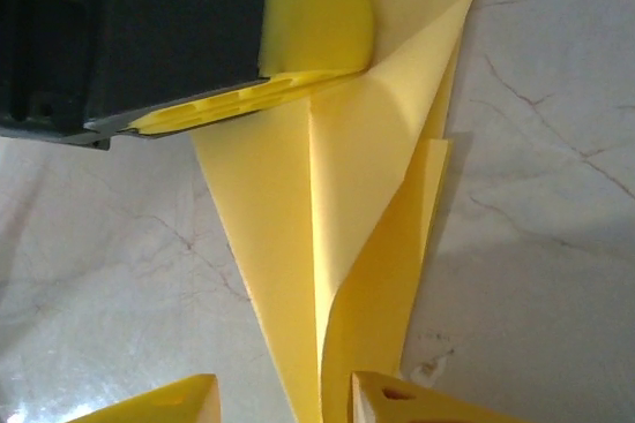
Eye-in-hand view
the paper @ (325,220) up/down from approach axis (gripper frame) = Up 2 cm.
left/right shift for the paper @ (325,220) = Right 1 cm.
jaw tips to the paper @ (325,220) forward along the tool axis = 4 cm.
